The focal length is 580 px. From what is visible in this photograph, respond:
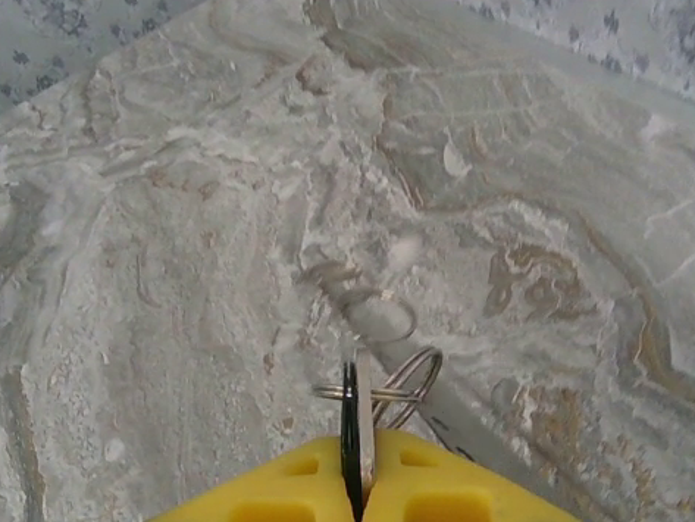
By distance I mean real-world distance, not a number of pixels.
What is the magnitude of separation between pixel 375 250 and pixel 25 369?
0.659 feet

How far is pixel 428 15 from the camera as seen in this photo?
43.9cm

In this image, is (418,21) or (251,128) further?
(418,21)

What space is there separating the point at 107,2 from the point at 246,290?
388 mm

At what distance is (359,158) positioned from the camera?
35.7 centimetres

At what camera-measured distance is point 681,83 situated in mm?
341

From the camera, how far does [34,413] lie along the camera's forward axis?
0.962 feet

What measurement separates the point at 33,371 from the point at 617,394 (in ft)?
0.955

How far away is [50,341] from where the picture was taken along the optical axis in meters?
0.321

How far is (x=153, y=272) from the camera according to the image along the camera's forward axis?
1.101 ft

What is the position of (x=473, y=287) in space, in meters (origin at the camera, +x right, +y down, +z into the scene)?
(0.062, 0.013, 0.282)

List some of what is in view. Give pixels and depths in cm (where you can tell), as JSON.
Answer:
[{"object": "marble table", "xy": [141, 234], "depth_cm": 35.7}, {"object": "silver wire keyring", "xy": [407, 384]}]

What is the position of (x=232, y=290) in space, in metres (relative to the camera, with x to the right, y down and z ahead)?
(-0.062, 0.016, 0.314)

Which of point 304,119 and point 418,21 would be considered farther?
point 418,21

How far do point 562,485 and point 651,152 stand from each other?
19.0cm

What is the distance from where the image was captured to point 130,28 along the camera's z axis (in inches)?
22.20

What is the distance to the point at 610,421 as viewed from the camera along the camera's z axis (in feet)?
0.755

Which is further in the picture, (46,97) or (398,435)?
(46,97)
